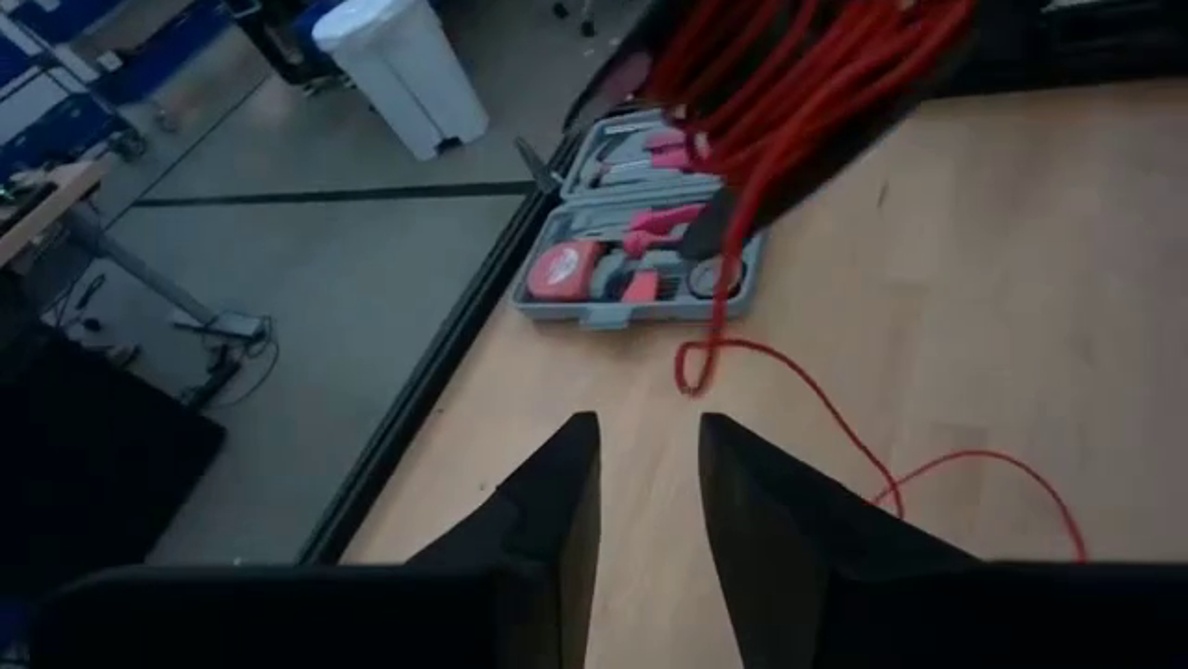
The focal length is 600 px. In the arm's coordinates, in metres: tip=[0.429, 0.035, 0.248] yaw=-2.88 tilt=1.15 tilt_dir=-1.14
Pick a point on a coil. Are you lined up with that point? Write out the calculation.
Coil: pixel (799, 75)
Where the gripper would land if it went straight down: below the picture
Gap right in the picture ~ 0.040 m
Gap up in the picture ~ 0.033 m
Picture right, in the arm's axes = (cos(yaw), sin(yaw)) = (cos(-2.88), sin(-2.88)) = (-0.966, -0.259)
Picture up, in the arm's axes = (-sin(yaw), cos(yaw)) = (0.259, -0.966)
Move = gap right * picture right + gap up * picture up = 0.040 * (-0.966, -0.259) + 0.033 * (0.259, -0.966) = (-0.030, -0.042) m
Target = tip + move = (0.429, 0.035) + (-0.030, -0.042) = (0.399, -0.007) m
Distance to move = sqrt((-0.030)**2 + (-0.042)**2) = 0.052 m
Lined up (within 0.02 m)? 0.052 >= 0.02, so no
